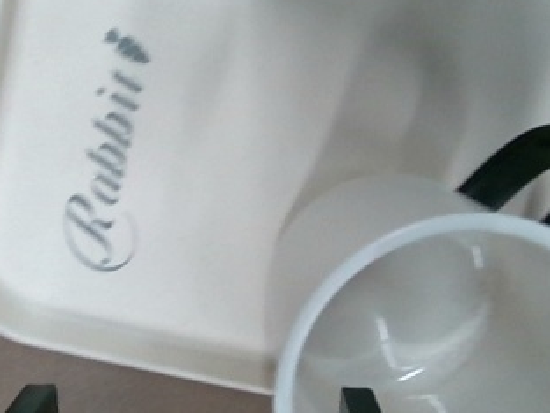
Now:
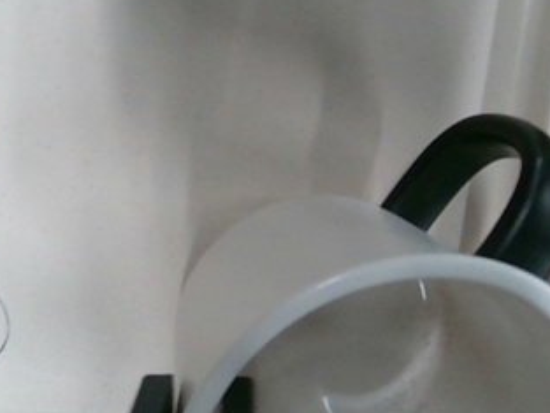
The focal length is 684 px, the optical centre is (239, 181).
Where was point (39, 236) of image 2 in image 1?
[172, 174]
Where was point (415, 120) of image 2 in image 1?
[495, 124]
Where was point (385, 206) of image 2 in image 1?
[461, 190]
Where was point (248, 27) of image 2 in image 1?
[368, 27]
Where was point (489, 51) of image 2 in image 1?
out of view
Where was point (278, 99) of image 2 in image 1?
[383, 90]
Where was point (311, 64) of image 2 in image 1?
[415, 65]
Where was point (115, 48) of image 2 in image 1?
[257, 30]
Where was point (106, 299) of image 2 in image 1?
[217, 234]
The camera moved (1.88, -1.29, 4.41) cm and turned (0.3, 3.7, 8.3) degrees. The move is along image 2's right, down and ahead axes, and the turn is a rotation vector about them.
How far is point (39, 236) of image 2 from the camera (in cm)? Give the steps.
Same point in image 1: (172, 174)
Lens distortion: small
With the camera's turn undone = (172, 174) rotated by (-0.3, -3.7, -8.3) degrees = (127, 191)
Parallax in x = 127 - 39 = 88 px
Pixels from centre = 127 - 239 = -112 px
Depth = (focal length * move right - pixels from centre * move ahead) / parallax = (684 * 1.88 - (-112) * 4.41) / 88 = (1285.92 - (-493.92)) / 88 = 1779.84 / 88 = 20.2 cm
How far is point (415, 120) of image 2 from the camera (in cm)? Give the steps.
Same point in image 1: (495, 124)
Lens distortion: small
With the camera's turn undone = (495, 124) rotated by (-0.3, -3.7, -8.3) degrees = (435, 96)
Parallax in y = 96 - 120 = -24 px
Pixels from centre = 96 - 181 = -85 px
Depth = (focal length * move down - pixels from centre * move ahead) / parallax = (684 * (-1.29) - (-85) * 4.41) / (-24) = (-882.36 - (-374.85)) / (-24) = -507.51 / (-24) = 21.1 cm
